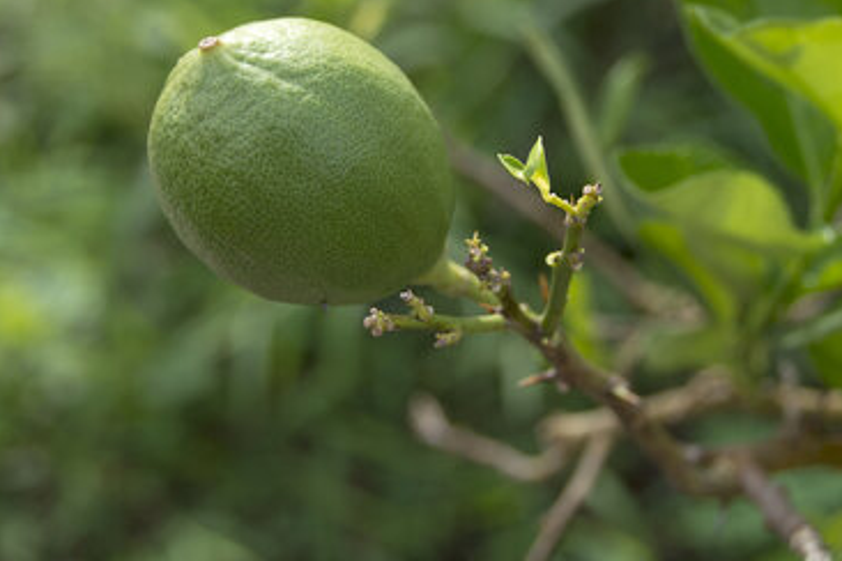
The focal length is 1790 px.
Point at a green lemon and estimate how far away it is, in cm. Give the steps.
Pixel: (300, 164)
Edge pixels: (171, 72), (438, 258)
Size in pixels = sqrt((438 - 171)^2 + (258 - 72)^2) = 325 px
Physical size: about 6.1 cm
Depth = focal length * physical size / size in pixels = 1790 * 6.1 / 325 = 33.6 cm
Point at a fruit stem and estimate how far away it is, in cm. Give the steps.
Pixel: (567, 260)
Edge pixels: (546, 336), (590, 185)
Size in pixels = sqrt((590 - 546)^2 + (336 - 185)^2) = 157 px
Physical size: about 2.9 cm
Depth = focal length * physical size / size in pixels = 1790 * 2.9 / 157 = 33.1 cm
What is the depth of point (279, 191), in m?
0.328
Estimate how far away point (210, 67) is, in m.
0.335
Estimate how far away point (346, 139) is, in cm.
33.2
